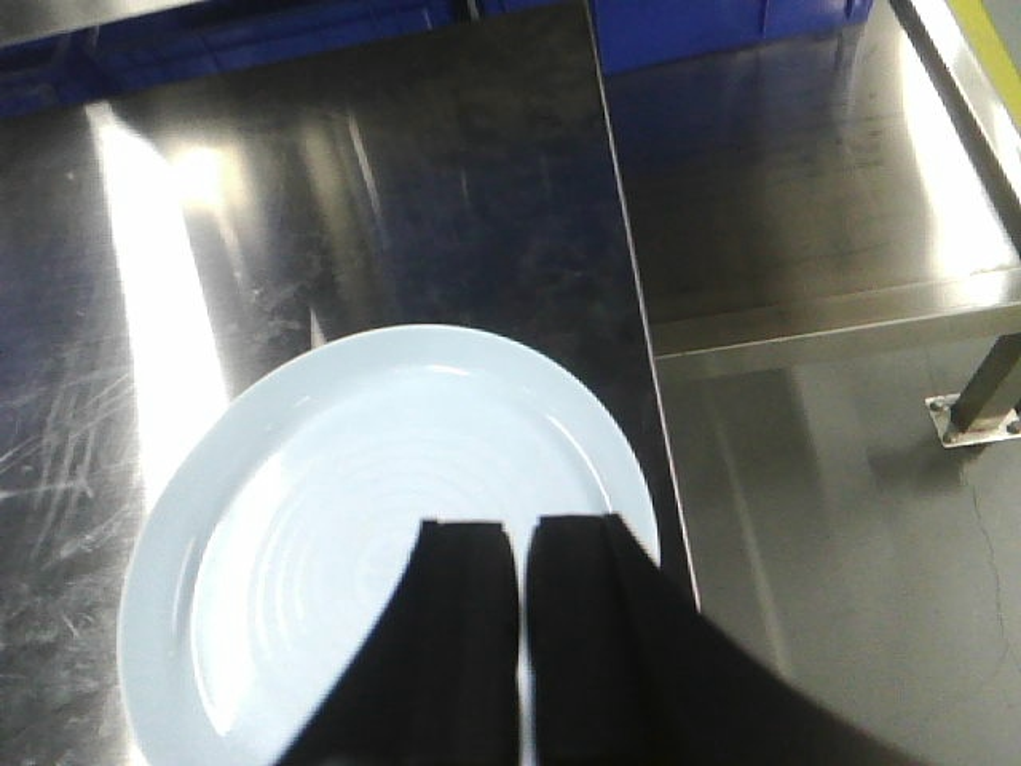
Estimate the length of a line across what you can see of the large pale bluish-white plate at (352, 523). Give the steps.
Real span ≈ 18.3 cm
Opposite edges: (118, 649), (593, 395)
Apparent span = √((593 - 118)² + (649 - 395)²) = 539 px
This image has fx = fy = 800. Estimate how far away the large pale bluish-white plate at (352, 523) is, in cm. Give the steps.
Distance = focal length × real span / apparent span = 800 × 18.3 / 539 = 27.2 cm
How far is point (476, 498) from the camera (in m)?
0.29
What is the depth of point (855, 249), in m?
0.81
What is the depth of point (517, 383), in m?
0.30
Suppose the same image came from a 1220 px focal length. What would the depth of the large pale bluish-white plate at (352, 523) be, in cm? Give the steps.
Distance = focal length × real span / apparent span = 1220 × 18.3 / 539 = 41.4 cm
